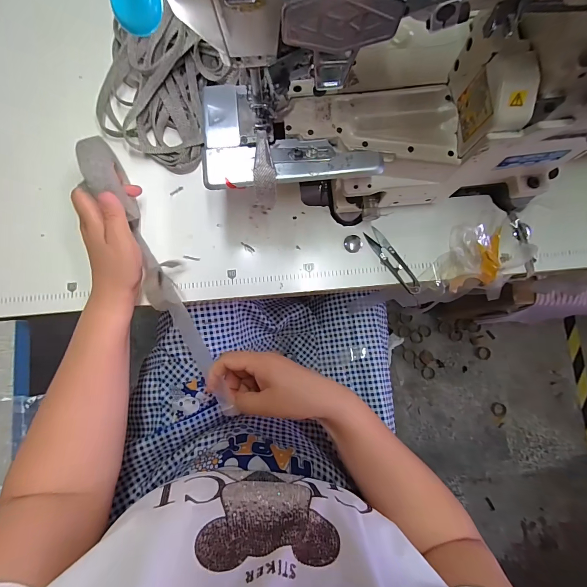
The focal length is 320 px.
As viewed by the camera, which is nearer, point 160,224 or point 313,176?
point 313,176

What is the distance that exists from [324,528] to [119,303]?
0.288 metres

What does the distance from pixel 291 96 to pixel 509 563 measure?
148.8cm

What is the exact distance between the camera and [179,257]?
0.402 m

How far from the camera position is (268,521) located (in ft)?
0.844

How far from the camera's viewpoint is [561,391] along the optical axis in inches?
44.42

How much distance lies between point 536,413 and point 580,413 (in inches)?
5.78

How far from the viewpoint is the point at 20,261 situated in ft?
1.301

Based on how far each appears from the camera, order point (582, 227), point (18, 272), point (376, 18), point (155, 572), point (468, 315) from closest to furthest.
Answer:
point (376, 18) < point (155, 572) < point (18, 272) < point (582, 227) < point (468, 315)

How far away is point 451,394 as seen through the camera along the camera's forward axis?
3.705 ft

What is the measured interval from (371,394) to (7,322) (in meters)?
0.501

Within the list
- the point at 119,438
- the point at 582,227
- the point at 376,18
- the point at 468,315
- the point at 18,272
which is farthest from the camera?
the point at 468,315

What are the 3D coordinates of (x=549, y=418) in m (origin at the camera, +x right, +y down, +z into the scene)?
(0.901, 0.440, 1.117)

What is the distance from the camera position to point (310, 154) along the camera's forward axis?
304 millimetres

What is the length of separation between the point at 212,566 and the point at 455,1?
0.371m

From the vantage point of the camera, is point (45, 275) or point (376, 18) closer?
point (376, 18)

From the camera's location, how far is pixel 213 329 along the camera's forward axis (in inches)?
18.42

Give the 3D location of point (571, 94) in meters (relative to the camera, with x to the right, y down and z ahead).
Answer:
(0.225, -0.161, 0.257)

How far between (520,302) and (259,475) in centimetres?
74.2

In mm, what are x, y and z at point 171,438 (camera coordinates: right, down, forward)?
(-169, 202, 442)

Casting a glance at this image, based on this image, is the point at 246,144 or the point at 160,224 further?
the point at 160,224

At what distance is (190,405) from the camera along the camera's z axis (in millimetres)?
459

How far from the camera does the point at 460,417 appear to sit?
3.611 ft
